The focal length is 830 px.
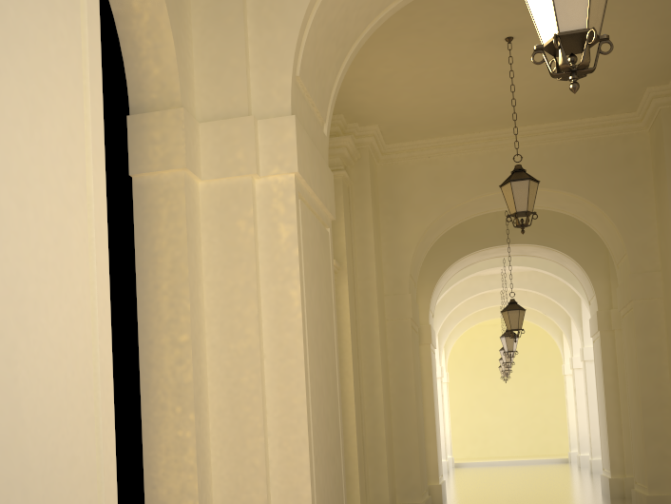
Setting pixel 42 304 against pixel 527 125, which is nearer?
pixel 42 304

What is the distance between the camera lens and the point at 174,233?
5.88 metres

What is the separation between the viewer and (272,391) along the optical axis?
19.4 ft

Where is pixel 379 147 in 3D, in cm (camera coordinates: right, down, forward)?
(74, -174, 1466)

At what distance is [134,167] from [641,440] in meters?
10.6

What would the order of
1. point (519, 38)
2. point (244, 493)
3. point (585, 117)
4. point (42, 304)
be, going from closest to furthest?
point (42, 304)
point (244, 493)
point (519, 38)
point (585, 117)

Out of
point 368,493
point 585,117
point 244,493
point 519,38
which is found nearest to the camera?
point 244,493

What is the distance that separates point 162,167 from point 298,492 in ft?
8.13

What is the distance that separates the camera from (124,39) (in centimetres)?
610

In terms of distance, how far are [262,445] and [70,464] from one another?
333 cm

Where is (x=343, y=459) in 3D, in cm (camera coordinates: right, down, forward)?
(7, 179, 706)

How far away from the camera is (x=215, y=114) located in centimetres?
632

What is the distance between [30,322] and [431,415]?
1662 cm

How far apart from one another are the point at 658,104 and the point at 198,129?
924cm

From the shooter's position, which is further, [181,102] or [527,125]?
[527,125]

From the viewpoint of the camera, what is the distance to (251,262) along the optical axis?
19.8 ft

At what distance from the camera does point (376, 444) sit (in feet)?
42.9

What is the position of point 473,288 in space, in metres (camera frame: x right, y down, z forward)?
(4.56, 1.24, 27.85)

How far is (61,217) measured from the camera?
2.67 metres

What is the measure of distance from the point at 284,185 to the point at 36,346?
391 centimetres

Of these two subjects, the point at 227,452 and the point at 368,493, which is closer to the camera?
the point at 227,452

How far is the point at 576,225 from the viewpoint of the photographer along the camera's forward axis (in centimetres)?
1867

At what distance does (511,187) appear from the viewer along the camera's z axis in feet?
35.2
